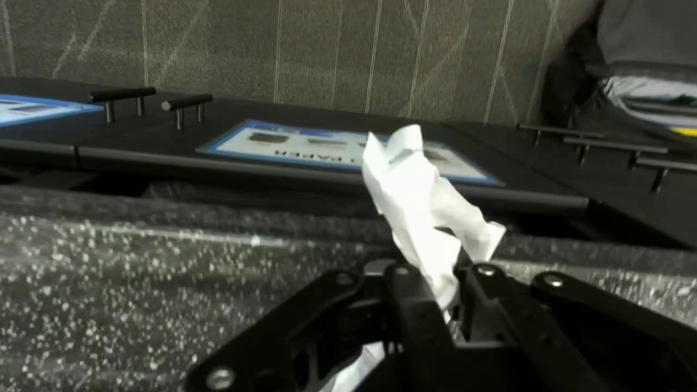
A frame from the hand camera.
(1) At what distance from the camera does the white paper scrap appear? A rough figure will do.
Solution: 144 millimeters
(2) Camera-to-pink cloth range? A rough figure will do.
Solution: No pink cloth visible
